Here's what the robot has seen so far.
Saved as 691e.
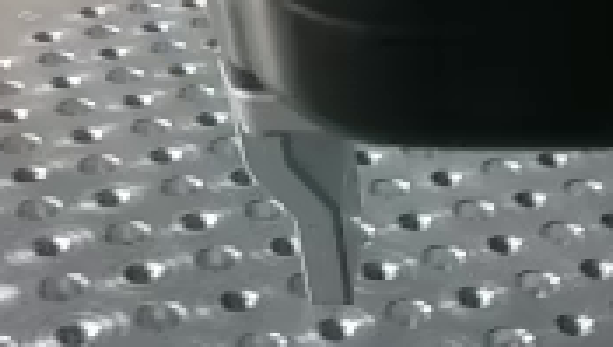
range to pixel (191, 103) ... 268 mm
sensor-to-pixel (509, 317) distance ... 196 mm
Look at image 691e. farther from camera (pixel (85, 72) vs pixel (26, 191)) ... pixel (85, 72)
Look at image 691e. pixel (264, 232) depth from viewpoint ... 220 mm
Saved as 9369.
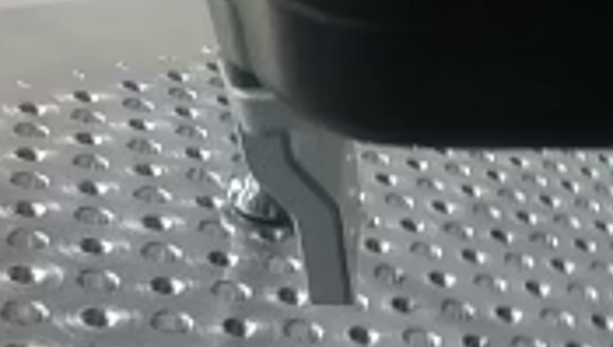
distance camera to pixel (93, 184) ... 276 mm
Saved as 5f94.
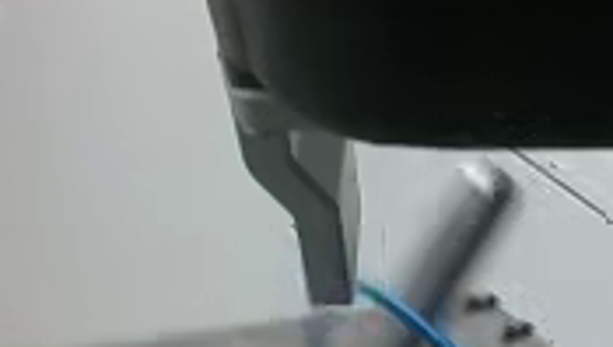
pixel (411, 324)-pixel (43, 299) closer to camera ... pixel (411, 324)
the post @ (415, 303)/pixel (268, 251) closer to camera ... the post @ (415, 303)
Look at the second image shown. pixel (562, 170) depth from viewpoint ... 364 mm
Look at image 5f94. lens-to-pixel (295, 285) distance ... 1310 mm
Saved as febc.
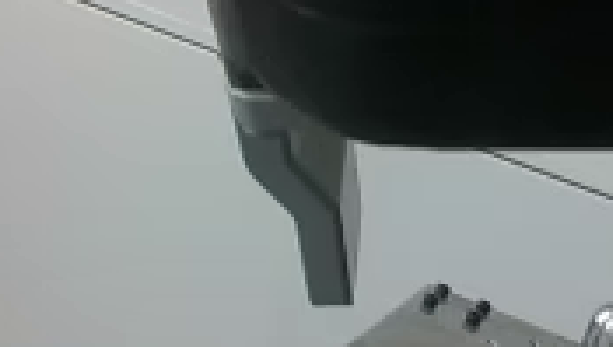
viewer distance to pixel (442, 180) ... 1164 mm
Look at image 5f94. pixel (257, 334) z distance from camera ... 469 mm
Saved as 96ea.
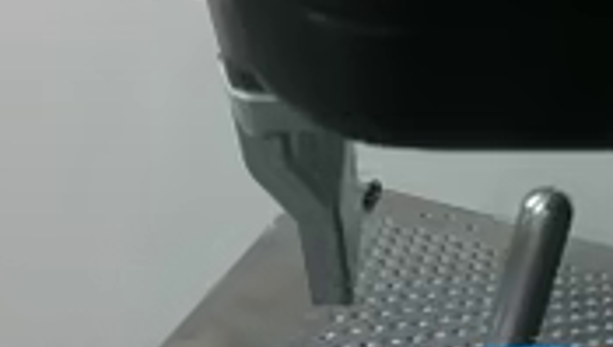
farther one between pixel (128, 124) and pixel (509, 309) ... pixel (128, 124)
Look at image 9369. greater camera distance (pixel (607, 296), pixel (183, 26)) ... pixel (183, 26)
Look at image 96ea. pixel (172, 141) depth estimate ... 1250 mm
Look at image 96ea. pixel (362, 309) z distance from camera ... 532 mm
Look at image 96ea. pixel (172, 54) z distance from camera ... 1223 mm
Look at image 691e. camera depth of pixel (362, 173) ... 240 mm
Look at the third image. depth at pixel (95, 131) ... 1482 mm
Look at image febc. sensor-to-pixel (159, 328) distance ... 1325 mm
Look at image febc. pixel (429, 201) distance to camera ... 1174 mm
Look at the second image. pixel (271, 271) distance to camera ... 256 mm
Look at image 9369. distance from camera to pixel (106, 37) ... 371 mm
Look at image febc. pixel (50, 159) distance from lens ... 1355 mm
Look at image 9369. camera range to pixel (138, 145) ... 304 mm
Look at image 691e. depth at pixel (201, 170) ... 241 mm
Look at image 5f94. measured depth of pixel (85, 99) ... 1494 mm
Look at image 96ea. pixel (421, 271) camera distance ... 599 mm
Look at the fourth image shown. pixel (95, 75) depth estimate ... 1318 mm
